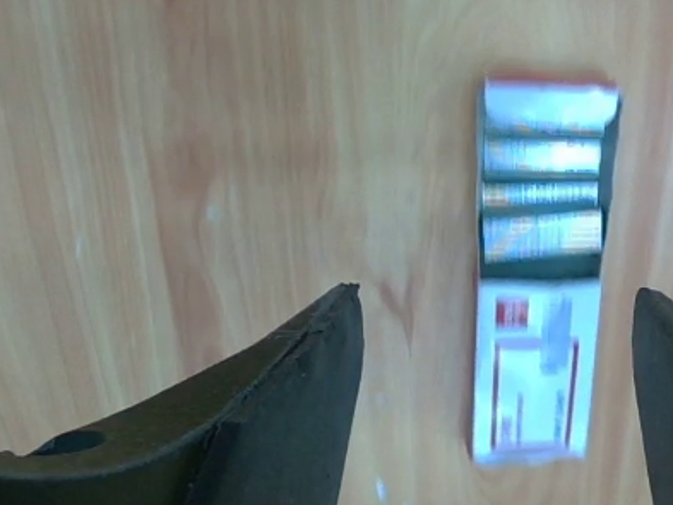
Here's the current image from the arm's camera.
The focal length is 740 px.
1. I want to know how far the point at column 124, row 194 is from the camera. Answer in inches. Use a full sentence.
Measured from the camera, the point at column 124, row 194 is 9.1 in away.
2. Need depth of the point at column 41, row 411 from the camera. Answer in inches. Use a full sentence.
Relative to the camera, the point at column 41, row 411 sits at a depth of 10.5 in.
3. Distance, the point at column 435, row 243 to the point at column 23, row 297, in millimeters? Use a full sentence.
The point at column 435, row 243 and the point at column 23, row 297 sit about 125 mm from each other.
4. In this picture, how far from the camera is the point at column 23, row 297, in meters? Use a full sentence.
Along the camera's viewing axis, the point at column 23, row 297 is 0.249 m out.
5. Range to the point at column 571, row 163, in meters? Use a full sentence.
Relative to the camera, the point at column 571, row 163 sits at a depth of 0.205 m.
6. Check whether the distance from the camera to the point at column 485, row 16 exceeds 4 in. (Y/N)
Y
